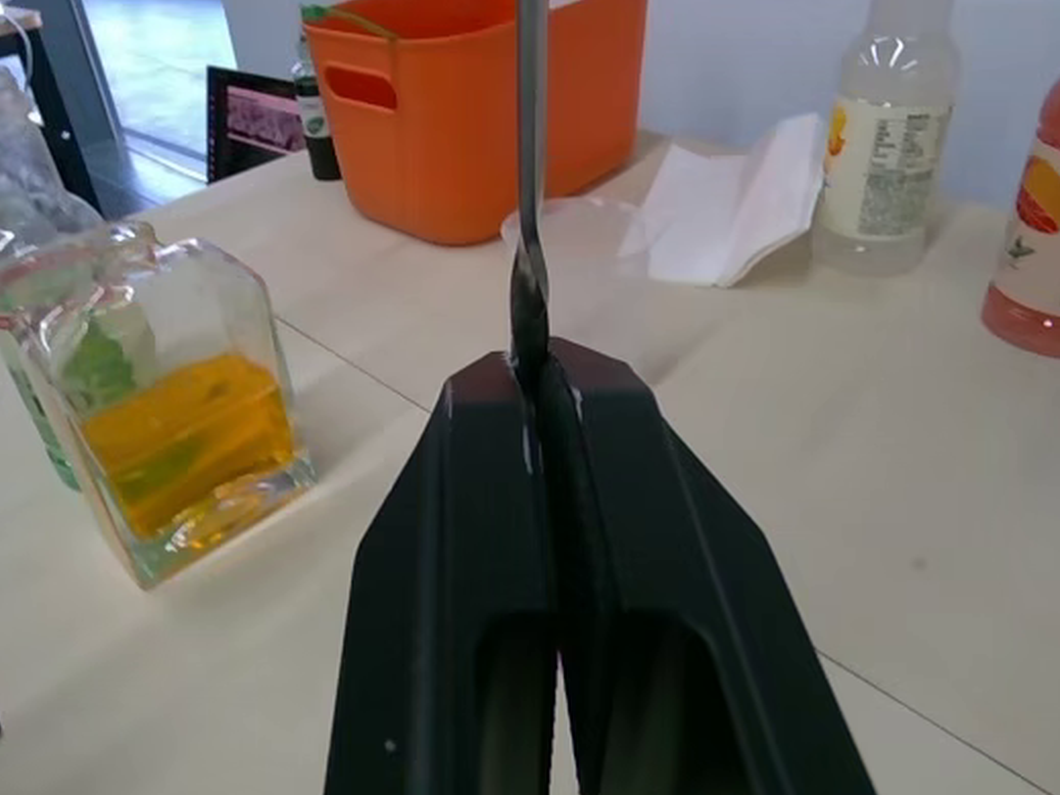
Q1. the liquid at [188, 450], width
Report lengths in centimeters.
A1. 7.7 centimetres

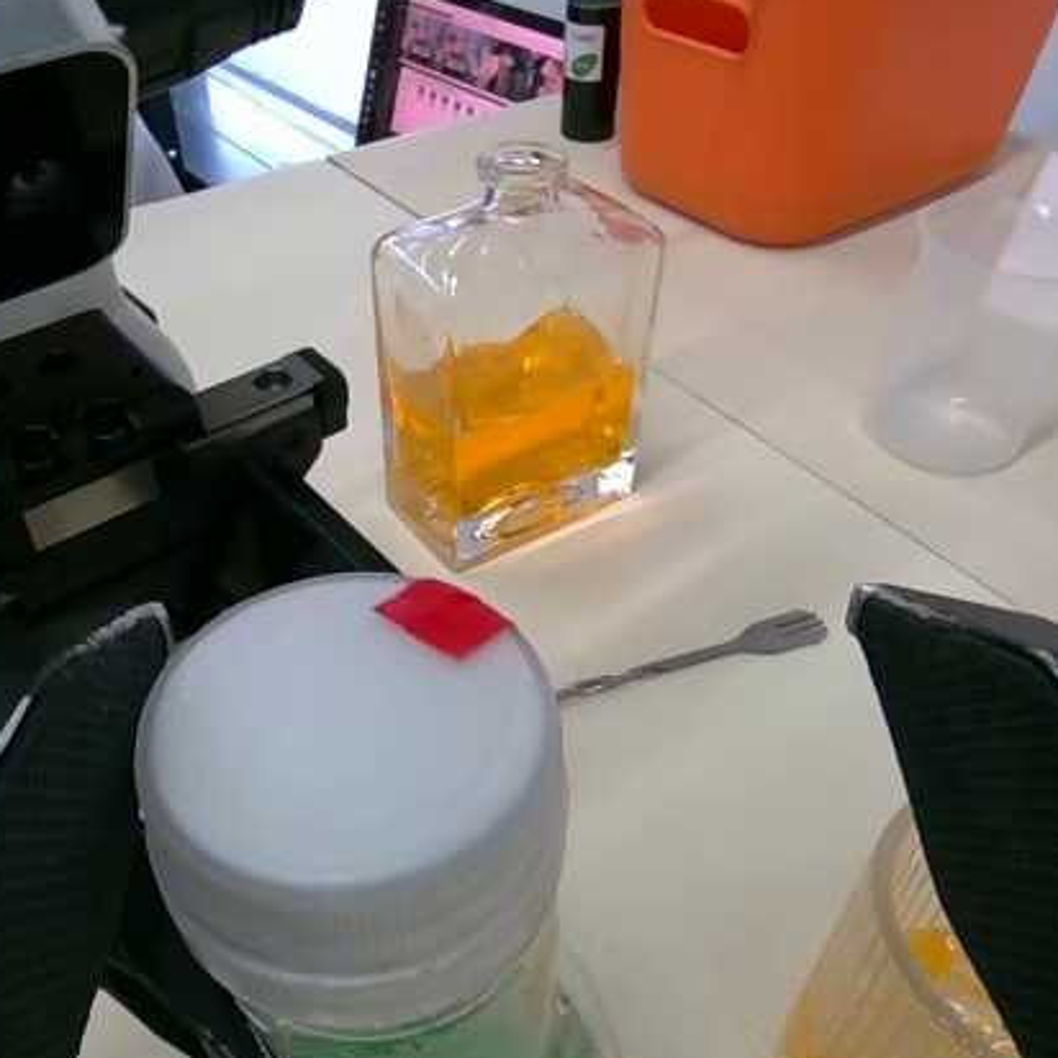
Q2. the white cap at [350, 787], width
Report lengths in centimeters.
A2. 3.5 centimetres

